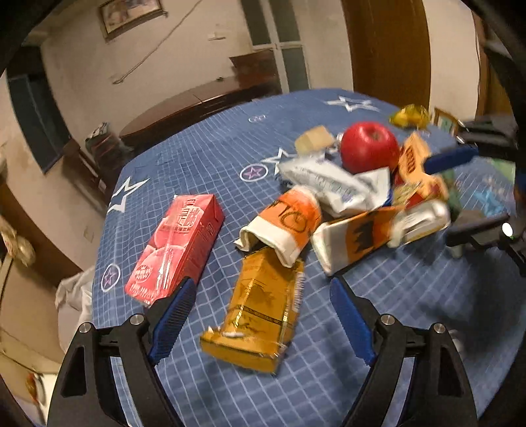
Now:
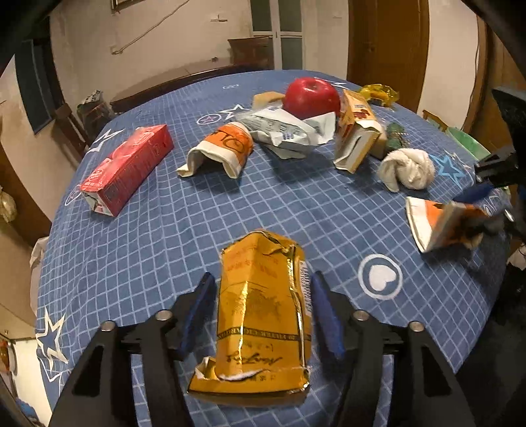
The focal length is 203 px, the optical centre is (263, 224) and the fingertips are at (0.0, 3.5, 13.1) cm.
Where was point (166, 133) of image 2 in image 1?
[216, 206]
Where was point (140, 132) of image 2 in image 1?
[181, 204]
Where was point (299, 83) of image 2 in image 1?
[357, 132]
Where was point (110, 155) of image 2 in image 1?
[152, 240]
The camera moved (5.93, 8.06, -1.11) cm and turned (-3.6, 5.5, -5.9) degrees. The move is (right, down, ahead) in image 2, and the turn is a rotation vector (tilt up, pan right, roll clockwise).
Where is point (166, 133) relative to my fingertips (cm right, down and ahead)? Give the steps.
Match in image 1: (216, 206)
Lens distortion: too large to triangulate
Estimated depth ≈ 23.3 cm
Right of the camera ≈ -13.2 cm
Down from the camera ≈ -12.4 cm
From the fingertips = (right, down, depth) - fingertips = (-13.2, -12.4, 23.3) - (0.0, 3.5, 13.1) = (-13.2, -15.9, 10.2) cm
Between the fingers? no
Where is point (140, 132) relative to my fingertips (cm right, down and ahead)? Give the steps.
Match in image 1: (181, 204)
Lens distortion: too large to triangulate
Estimated depth ≈ 22.6 cm
Right of the camera ≈ -17.3 cm
Down from the camera ≈ -13.0 cm
From the fingertips = (right, down, depth) - fingertips = (-17.3, -13.0, 22.6) - (0.0, 3.5, 13.1) = (-17.3, -16.5, 9.5) cm
Between the fingers? no
